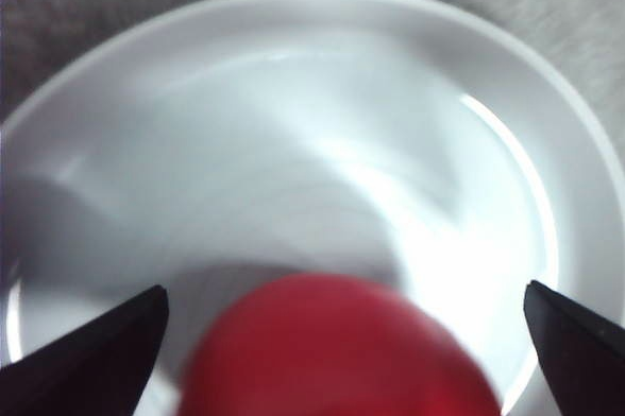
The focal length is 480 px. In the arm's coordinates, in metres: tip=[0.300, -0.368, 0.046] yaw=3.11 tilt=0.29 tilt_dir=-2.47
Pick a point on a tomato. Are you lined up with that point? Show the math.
Tomato: at (335, 361)
Going straight down, the gripper lands at: (351, 296)
Offset right in the picture ≈ -0.009 m
Offset up in the picture ≈ -0.005 m
Picture right, in the arm's axes = (cos(yaw), sin(yaw)) = (cos(3.11), sin(3.11)) = (-1.000, 0.032)
Picture up, in the arm's axes = (-sin(yaw), cos(yaw)) = (-0.032, -1.000)
Move = offset right * picture right + offset up * picture up = -0.009 * (-1.000, 0.032) + (-0.005) * (-0.032, -1.000) = (0.009, 0.005) m
Target = tip + move = (0.300, -0.368) + (0.009, 0.005) = (0.309, -0.363) m
Length of the move = sqrt(0.009^2 + 0.005^2) = 0.010 m
Lined up (within 0.02 m)? 0.010 < 0.02, so yes
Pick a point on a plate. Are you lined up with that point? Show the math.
Plate: at (319, 138)
Going straight down, the gripper lands at: (351, 296)
Offset right in the picture ≈ -0.006 m
Offset up in the picture ≈ 0.039 m
Picture right, in the arm's axes = (cos(yaw), sin(yaw)) = (cos(3.11), sin(3.11)) = (-1.000, 0.032)
Picture up, in the arm's axes = (-sin(yaw), cos(yaw)) = (-0.032, -1.000)
Move = offset right * picture right + offset up * picture up = -0.006 * (-1.000, 0.032) + 0.039 * (-0.032, -1.000) = (0.005, -0.039) m
Target = tip + move = (0.300, -0.368) + (0.005, -0.039) = (0.305, -0.407) m
Length of the move = sqrt(0.005^2 + (-0.039)^2) = 0.039 m
Lined up (within 0.02 m)? 0.039 >= 0.02, so no
